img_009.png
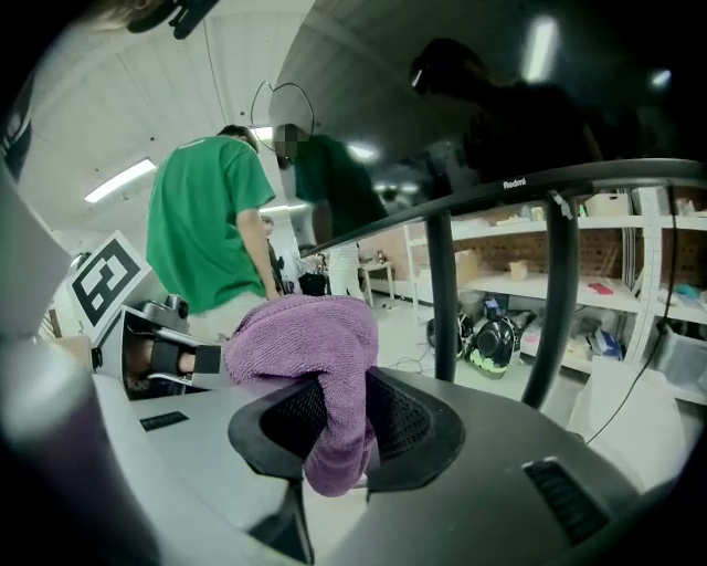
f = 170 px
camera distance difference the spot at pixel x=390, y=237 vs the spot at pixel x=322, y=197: 108.7 inches
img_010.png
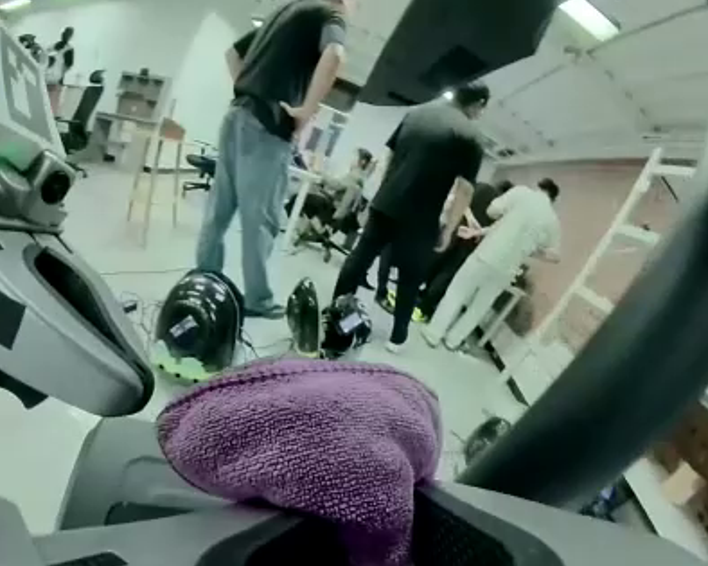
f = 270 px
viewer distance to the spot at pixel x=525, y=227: 70.4 inches
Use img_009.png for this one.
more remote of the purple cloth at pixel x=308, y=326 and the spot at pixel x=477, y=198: the spot at pixel x=477, y=198
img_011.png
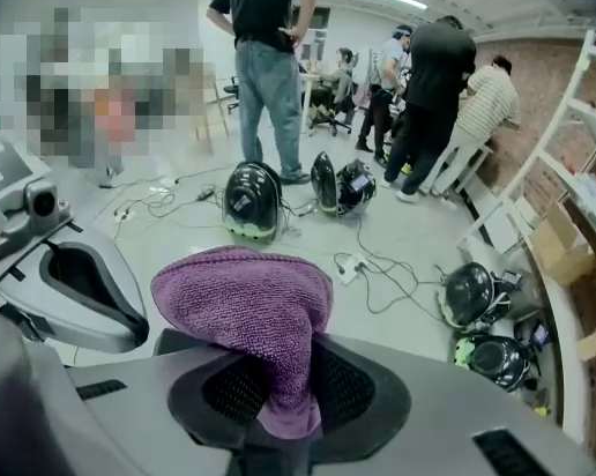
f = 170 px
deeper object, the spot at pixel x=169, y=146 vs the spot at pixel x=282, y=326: the spot at pixel x=169, y=146
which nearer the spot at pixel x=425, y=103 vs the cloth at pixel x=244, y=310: the cloth at pixel x=244, y=310
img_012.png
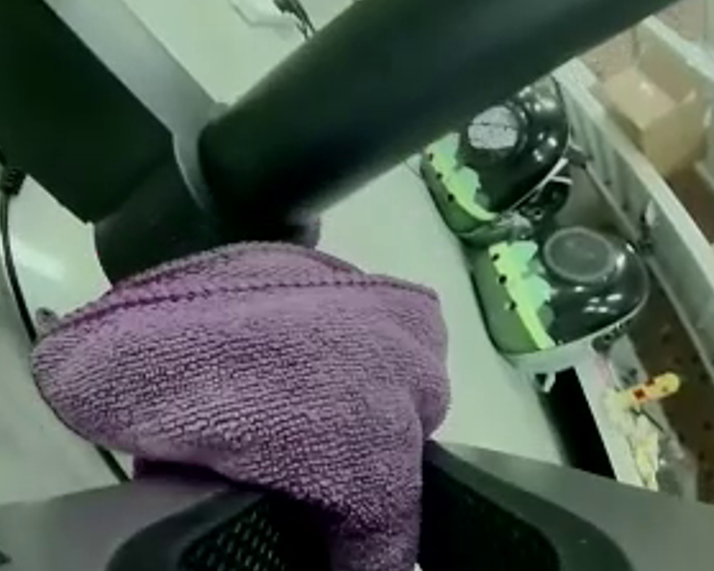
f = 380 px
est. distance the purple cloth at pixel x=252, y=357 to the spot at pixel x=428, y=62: 3.2 inches
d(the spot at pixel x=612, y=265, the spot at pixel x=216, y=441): 36.6 inches
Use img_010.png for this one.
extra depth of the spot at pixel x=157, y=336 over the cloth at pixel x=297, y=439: 30.9 inches
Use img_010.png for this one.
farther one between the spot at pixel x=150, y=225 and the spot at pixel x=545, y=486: the spot at pixel x=150, y=225
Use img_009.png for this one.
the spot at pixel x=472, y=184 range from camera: 5.1 inches
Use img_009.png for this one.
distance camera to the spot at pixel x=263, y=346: 3.0 inches
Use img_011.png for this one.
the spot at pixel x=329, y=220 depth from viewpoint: 47.9 inches
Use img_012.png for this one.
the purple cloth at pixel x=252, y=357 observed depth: 3.2 inches
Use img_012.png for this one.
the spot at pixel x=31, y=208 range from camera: 7.4 inches
